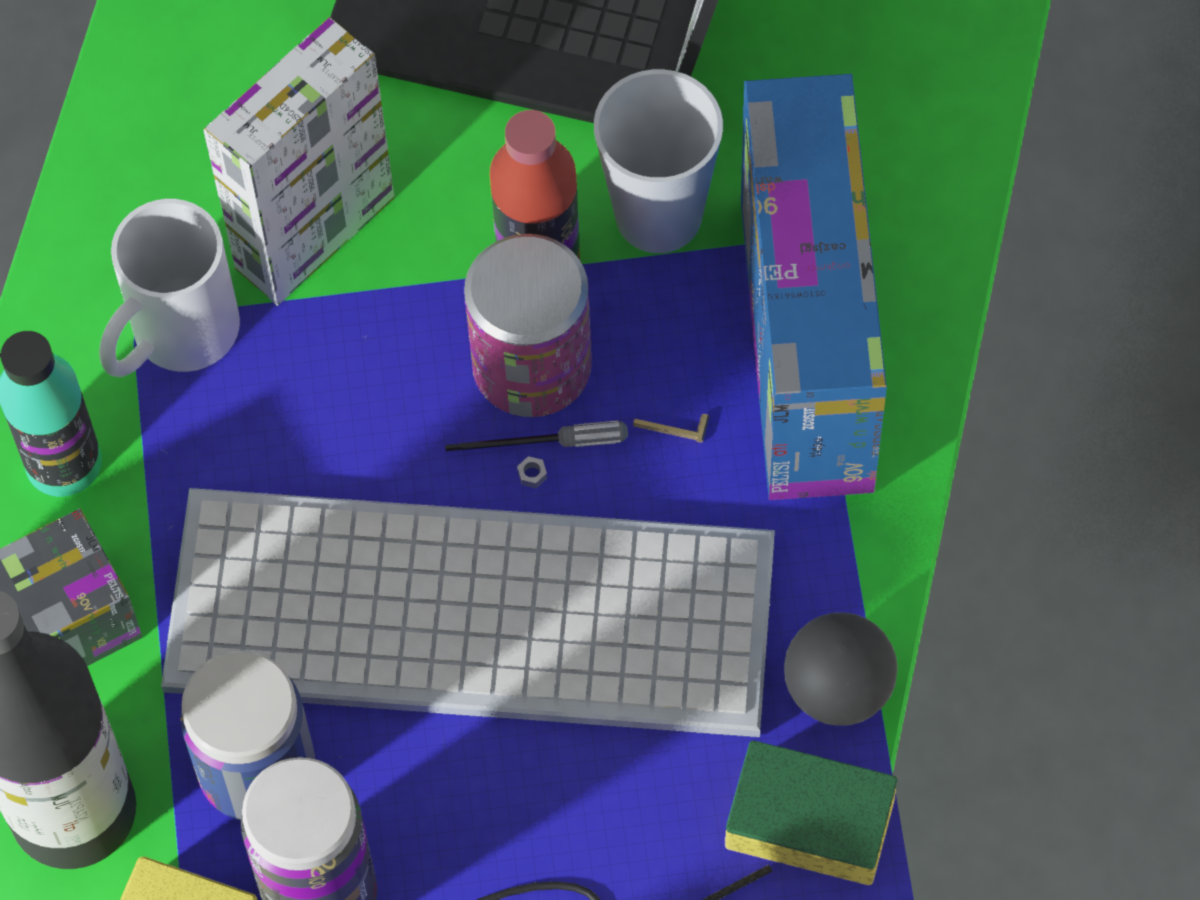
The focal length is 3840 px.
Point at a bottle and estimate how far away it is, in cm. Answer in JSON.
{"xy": [47, 416], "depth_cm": 225.8}
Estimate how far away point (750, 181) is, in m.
2.307
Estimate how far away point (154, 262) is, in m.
2.383
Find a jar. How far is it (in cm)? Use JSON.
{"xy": [307, 834], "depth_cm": 210.2}
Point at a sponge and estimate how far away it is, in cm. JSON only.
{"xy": [810, 812], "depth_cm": 222.5}
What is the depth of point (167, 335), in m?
2.345
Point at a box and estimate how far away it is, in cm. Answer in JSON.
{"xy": [811, 287], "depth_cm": 223.7}
